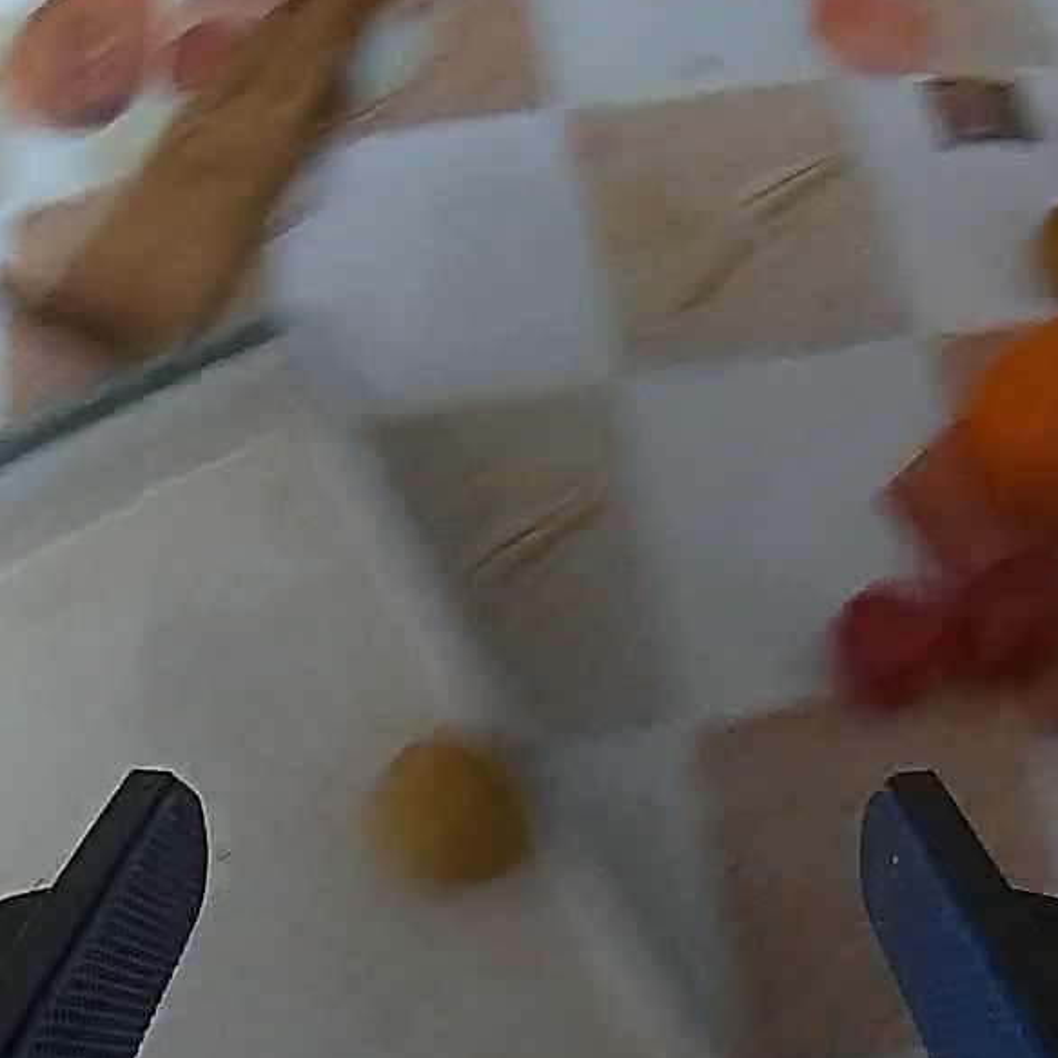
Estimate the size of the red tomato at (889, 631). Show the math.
True size ≈ 2.1 cm
Endpoints: (889, 583), (889, 710)
Size in pixels = 710 - 583 = 127 px
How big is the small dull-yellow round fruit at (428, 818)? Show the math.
True size ≈ 2.4 cm
Endpoints: (370, 838), (519, 788)
Size in pixels = sqrt((519 - 370)^2 + (838 - 788)^2) = 157 px
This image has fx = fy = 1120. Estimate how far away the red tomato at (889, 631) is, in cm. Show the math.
Distance = focal length * true size / size in pixels = 1120 * 2.1 / 127 = 18.5 cm
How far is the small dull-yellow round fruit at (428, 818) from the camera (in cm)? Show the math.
Distance = focal length * true size / size in pixels = 1120 * 2.4 / 157 = 17.1 cm
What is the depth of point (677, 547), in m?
0.200
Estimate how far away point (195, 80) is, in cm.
23.9
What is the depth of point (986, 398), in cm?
18.7
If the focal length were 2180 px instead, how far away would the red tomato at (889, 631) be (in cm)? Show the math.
Distance = focal length * true size / size in pixels = 2180 * 2.1 / 127 = 36.0 cm
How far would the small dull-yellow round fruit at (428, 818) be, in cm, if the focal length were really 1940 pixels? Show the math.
Distance = focal length * true size / size in pixels = 1940 * 2.4 / 157 = 29.7 cm
